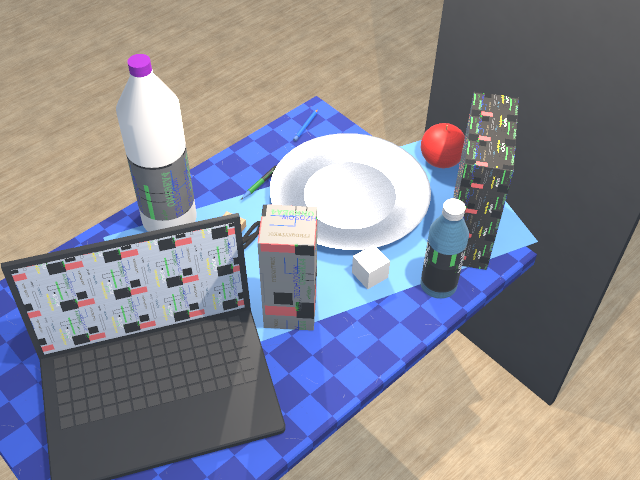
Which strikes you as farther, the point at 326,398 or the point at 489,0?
the point at 489,0

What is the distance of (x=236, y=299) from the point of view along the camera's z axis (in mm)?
1164

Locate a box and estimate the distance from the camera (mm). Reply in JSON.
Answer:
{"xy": [486, 171], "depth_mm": 1101}

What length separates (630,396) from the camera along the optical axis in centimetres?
215.4

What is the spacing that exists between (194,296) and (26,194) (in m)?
1.67

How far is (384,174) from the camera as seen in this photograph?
138.1 cm

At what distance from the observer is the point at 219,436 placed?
41.64 inches

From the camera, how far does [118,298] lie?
109.5cm

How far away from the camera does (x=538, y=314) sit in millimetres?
1963

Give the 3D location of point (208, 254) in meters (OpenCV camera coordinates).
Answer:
(-0.149, 0.019, 1.090)

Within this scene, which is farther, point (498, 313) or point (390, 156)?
point (498, 313)

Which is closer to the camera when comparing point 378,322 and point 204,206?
point 378,322

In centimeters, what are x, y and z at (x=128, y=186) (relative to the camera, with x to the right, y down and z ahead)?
(-61.9, -17.3, 262.9)

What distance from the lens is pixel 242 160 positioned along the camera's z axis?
1406mm

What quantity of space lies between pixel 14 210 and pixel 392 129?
4.176 feet

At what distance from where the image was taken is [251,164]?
1.40m

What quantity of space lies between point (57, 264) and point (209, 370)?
251 millimetres

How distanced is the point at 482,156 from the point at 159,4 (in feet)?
8.17
